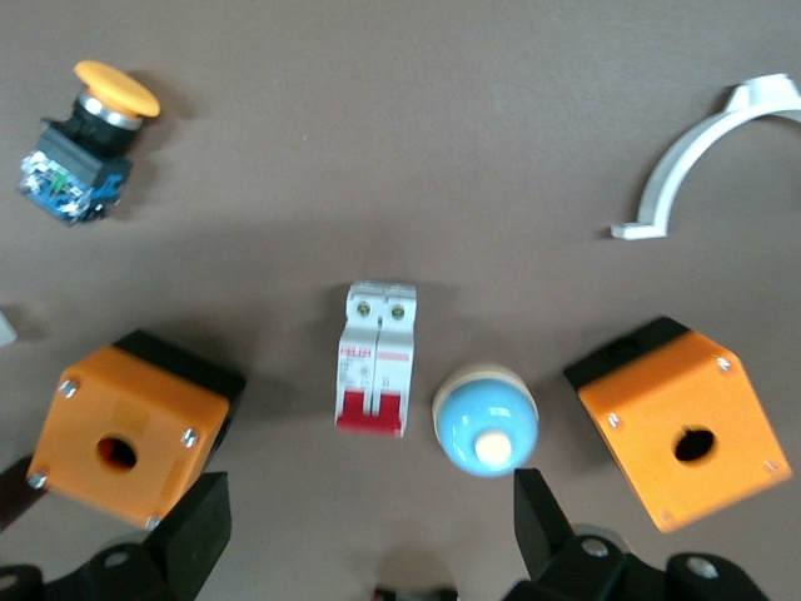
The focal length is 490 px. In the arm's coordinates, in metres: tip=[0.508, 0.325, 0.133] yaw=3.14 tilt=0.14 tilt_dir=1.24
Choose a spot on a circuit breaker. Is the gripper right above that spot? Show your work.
Circuit breaker: at (378, 357)
Spot straight below the gripper: (386, 389)
Error right in the image ≈ -0.004 m
Error up in the image ≈ 0.015 m
Image right, in the arm's axes = (cos(yaw), sin(yaw)) = (cos(3.14), sin(3.14)) = (-1.000, 0.002)
Image up, in the arm's axes = (-sin(yaw), cos(yaw)) = (-0.002, -1.000)
Move = error right × image right + error up × image up = -0.004 × (-1.000, 0.002) + 0.015 × (-0.002, -1.000) = (0.004, -0.015) m
Goal = tip + move = (0.508, 0.325) + (0.004, -0.015) = (0.512, 0.310) m
Distance to move = √(0.004² + (-0.015)²) = 0.016 m
Lined up (within 0.02 m)? 0.016 < 0.02, so yes
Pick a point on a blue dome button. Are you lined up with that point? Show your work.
Blue dome button: at (487, 420)
Spot straight below the gripper: (386, 389)
Error right in the image ≈ 0.053 m
Error up in the image ≈ -0.031 m
Image right, in the arm's axes = (cos(yaw), sin(yaw)) = (cos(3.14), sin(3.14)) = (-1.000, 0.002)
Image up, in the arm's axes = (-sin(yaw), cos(yaw)) = (-0.002, -1.000)
Move = error right × image right + error up × image up = 0.053 × (-1.000, 0.002) + (-0.031) × (-0.002, -1.000) = (-0.053, 0.031) m
Goal = tip + move = (0.508, 0.325) + (-0.053, 0.031) = (0.455, 0.356) m
Distance to move = √((-0.053)² + 0.031²) = 0.061 m
Lined up (within 0.02 m)? 0.061 ≥ 0.02, so no
